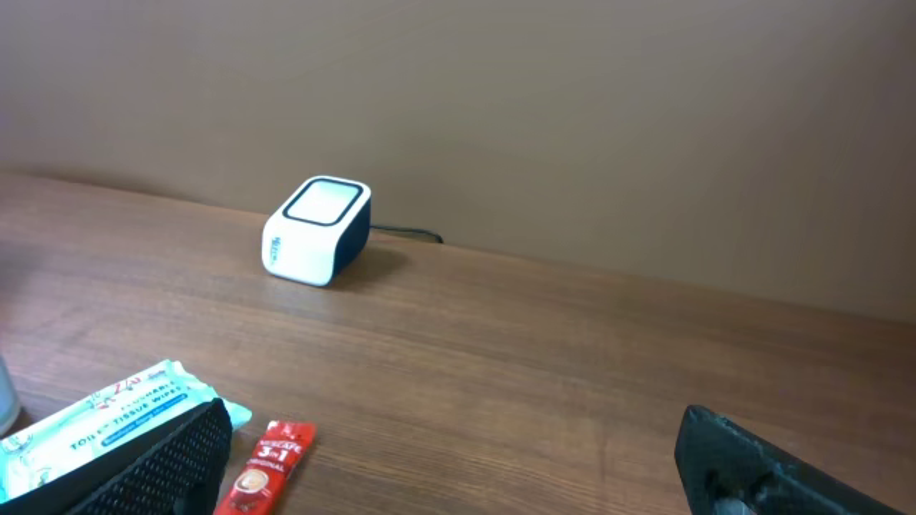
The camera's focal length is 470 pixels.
Question: With pixel rows counted downward from the top edge, which has the larger row number, the white barcode scanner or the red stick sachet located at (284, 442)?
Answer: the red stick sachet

Question: Which side border of the image, left or right, has more space between it and the white barcode scanner?
Answer: right

Question: Would `dist(the white barcode scanner) > dist(the red stick sachet located at (284, 442))` evaluate to true, with dist measured from the camera?
Answer: yes

Question: Suppose the red stick sachet located at (284, 442) and the white barcode scanner traded spots. Would the red stick sachet located at (284, 442) then be farther from the camera than the white barcode scanner?
Answer: yes

